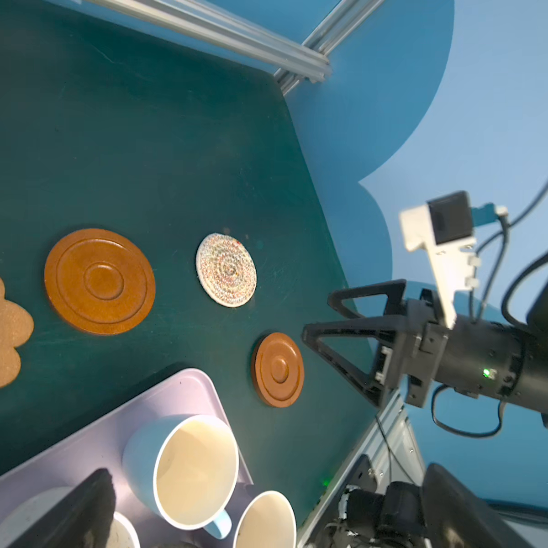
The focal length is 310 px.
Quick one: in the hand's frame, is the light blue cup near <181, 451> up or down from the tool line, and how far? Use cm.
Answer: down 19.5
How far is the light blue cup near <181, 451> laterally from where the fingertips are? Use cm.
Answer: left 9.1
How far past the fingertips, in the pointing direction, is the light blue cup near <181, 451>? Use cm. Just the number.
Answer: 16.8
